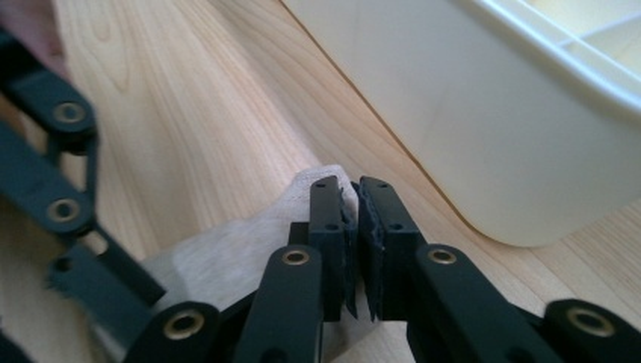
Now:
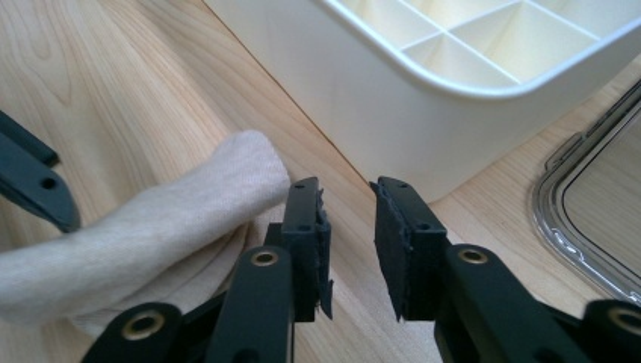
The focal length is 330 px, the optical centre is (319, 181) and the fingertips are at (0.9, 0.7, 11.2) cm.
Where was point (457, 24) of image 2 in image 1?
[590, 31]
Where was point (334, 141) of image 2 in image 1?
[420, 159]
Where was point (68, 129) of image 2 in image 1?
[123, 119]
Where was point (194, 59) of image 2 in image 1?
[258, 51]
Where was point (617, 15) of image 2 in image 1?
out of view
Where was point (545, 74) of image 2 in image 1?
out of view
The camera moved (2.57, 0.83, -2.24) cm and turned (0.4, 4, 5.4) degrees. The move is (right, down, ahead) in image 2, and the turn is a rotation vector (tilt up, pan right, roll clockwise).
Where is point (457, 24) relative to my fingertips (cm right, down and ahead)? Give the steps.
Same point in image 1: (590, 31)
Lens distortion: small
Without the rotation = (590, 31) rotated by (-0.4, -4, -5.4) degrees = (539, 19)
Shift in x = 539 - 457 = 82 px
Pixels from centre = 539 - 319 = 220 px
Depth = (focal length · move right - pixels from centre · move ahead) / shift = (330 · 2.57 - 220 · (-2.24)) / 82 = (848.1 - (-492.8)) / 82 = 1340.9 / 82 = 16.4 cm
Right of the camera = (x - centre x) · depth / focal length = (457 - 319) · 16.4 / 330 = 6.9 cm
Down from the camera = (y - centre y) · depth / focal length = (24 - 181) · 16.4 / 330 = -7.8 cm
Offset = (right, down, depth) - fingertips = (6.9, -7.8, 16.4) - (0.9, 0.7, 11.2) = (6.0, -8.5, 5.2) cm
Between the fingers? no
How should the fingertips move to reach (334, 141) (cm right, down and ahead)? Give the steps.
Same point in image 1: (420, 159)
Lens distortion: small
Without the rotation = (420, 159) rotated by (-0.4, -4, -5.4) degrees = (393, 154)
Shift in x = 393 - 334 = 59 px
Pixels from centre = 393 - 319 = 74 px
Depth = (focal length · move right - pixels from centre · move ahead) / shift = (330 · 2.57 - 74 · (-2.24)) / 59 = (848.1 - (-165.76)) / 59 = 1013.86 / 59 = 17.2 cm
Right of the camera = (x - centre x) · depth / focal length = (334 - 319) · 17.2 / 330 = 0.8 cm
Down from the camera = (y - centre y) · depth / focal length = (141 - 181) · 17.2 / 330 = -2.1 cm
Offset = (right, down, depth) - fingertips = (0.8, -2.1, 17.2) - (0.9, 0.7, 11.2) = (-0.1, -2.8, 6.0) cm
Between the fingers? no
